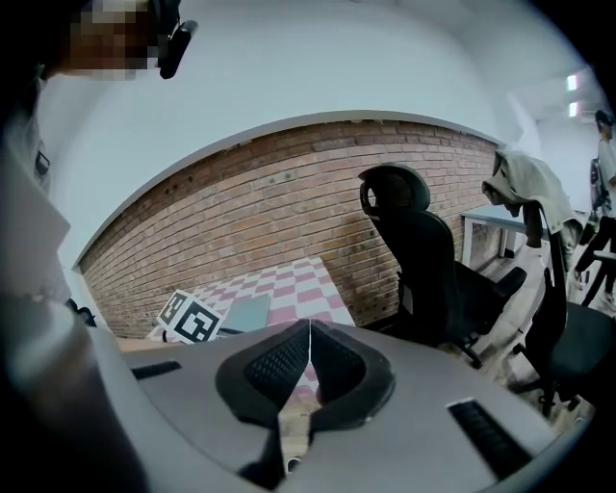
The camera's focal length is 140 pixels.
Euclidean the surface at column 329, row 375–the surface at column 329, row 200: 75.2 centimeters
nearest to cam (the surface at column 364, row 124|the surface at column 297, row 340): the surface at column 297, row 340
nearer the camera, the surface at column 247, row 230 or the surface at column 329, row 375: the surface at column 329, row 375
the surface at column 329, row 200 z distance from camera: 74.6 centimeters
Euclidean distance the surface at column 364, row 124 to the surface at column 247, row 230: 88.5 centimeters
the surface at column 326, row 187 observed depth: 72.8 centimeters
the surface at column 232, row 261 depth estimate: 77.0 centimeters
